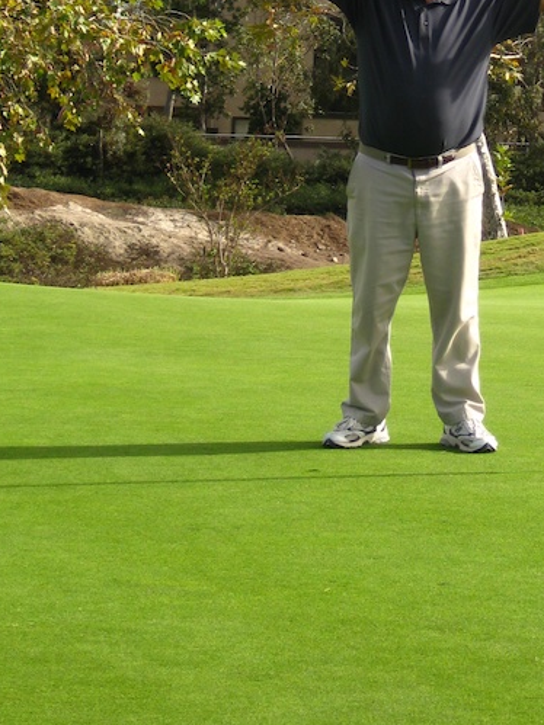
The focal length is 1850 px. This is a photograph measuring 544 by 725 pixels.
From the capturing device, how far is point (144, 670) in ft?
15.3

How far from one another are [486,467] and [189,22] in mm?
11978

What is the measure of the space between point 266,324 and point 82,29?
4.76 m

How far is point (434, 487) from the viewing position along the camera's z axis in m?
7.02

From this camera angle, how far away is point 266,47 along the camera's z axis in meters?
36.2

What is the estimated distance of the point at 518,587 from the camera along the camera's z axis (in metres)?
5.42

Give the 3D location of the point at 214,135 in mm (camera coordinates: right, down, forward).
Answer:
(-1664, -6516, 52975)

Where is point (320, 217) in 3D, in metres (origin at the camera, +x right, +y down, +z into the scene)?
(1.14, -3.42, 43.40)

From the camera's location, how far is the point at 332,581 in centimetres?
549

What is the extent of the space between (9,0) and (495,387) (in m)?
7.98

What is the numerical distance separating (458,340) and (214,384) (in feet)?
7.19

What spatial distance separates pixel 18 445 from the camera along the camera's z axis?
7918 millimetres

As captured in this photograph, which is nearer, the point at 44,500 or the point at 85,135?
the point at 44,500

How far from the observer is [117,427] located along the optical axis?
8.34 meters

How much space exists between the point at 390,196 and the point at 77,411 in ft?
6.21

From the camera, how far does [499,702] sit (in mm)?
4379

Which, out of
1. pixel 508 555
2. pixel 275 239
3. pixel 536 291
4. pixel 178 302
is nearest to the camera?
pixel 508 555

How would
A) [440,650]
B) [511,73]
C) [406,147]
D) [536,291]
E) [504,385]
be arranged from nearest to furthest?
[440,650]
[406,147]
[504,385]
[536,291]
[511,73]

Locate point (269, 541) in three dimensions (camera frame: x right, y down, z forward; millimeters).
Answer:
(-4, 572, 6034)

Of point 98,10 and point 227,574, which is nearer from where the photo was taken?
point 227,574

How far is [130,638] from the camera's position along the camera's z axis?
493cm

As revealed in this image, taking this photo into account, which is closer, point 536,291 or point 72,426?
point 72,426

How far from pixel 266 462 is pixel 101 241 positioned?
31163 mm
